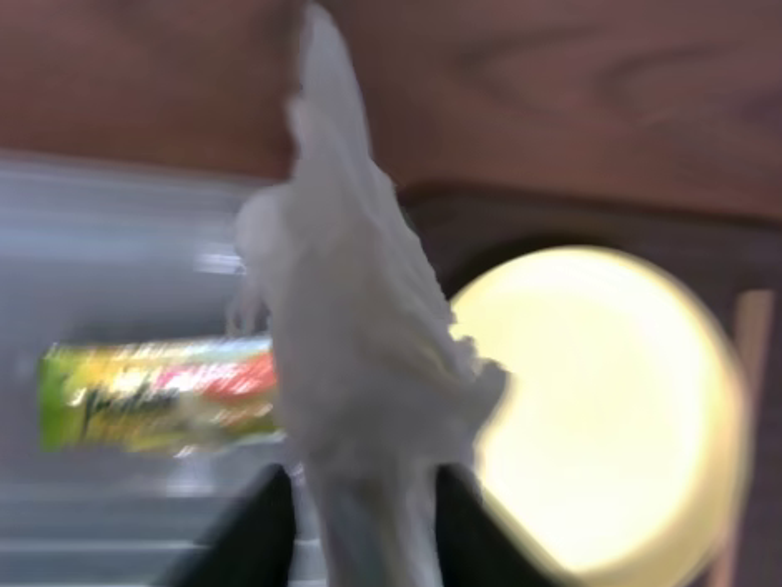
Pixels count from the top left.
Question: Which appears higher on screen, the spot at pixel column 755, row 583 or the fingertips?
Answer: The fingertips are higher in the frame.

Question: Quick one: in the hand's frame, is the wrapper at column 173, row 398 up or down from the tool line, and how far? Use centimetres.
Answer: Shift 8.0 cm down.

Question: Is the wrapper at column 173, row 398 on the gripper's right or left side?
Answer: Left, I think.

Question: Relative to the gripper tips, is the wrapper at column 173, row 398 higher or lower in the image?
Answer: In the image, the wrapper at column 173, row 398 appears higher than the gripper tips.

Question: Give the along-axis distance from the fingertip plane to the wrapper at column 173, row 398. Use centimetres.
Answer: Roughly 13.5 cm ahead of the tips.

